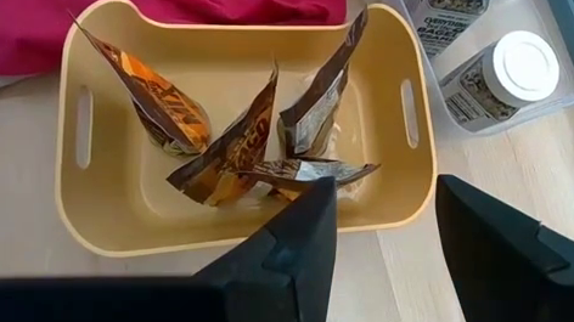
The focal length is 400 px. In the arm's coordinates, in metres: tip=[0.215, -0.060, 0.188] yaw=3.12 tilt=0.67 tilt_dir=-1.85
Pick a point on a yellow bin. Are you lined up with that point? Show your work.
Yellow bin: pixel (128, 215)
Going straight down, the gripper lands at: (306, 228)
Gap right in the image ≈ -0.117 m
Gap up in the image ≈ 0.005 m
Image right, in the arm's axes = (cos(yaw), sin(yaw)) = (cos(3.12), sin(3.12)) = (-1.000, 0.022)
Image up, in the arm's axes = (-sin(yaw), cos(yaw)) = (-0.022, -1.000)
Move = gap right * image right + gap up * image up = -0.117 * (-1.000, 0.022) + 0.005 * (-0.022, -1.000) = (0.117, -0.008) m
New position = tip + move = (0.215, -0.060) + (0.117, -0.008) = (0.332, -0.068) m
Length of the move = sqrt(0.117^2 + (-0.008)^2) = 0.117 m
Lined up (within 0.02 m)? 0.117 >= 0.02, so no
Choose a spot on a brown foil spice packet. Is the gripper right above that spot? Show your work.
Brown foil spice packet: pixel (305, 122)
Going straight down, the gripper lands at: (306, 228)
Gap right in the image ≈ -0.014 m
Gap up in the image ≈ 0.048 m
Image right, in the arm's axes = (cos(yaw), sin(yaw)) = (cos(3.12), sin(3.12)) = (-1.000, 0.022)
Image up, in the arm's axes = (-sin(yaw), cos(yaw)) = (-0.022, -1.000)
Move = gap right * image right + gap up * image up = -0.014 * (-1.000, 0.022) + 0.048 * (-0.022, -1.000) = (0.013, -0.048) m
New position = tip + move = (0.215, -0.060) + (0.013, -0.048) = (0.228, -0.108) m
Length of the move = sqrt(0.013^2 + (-0.048)^2) = 0.050 m
Lined up (within 0.02 m)? 0.050 >= 0.02, so no
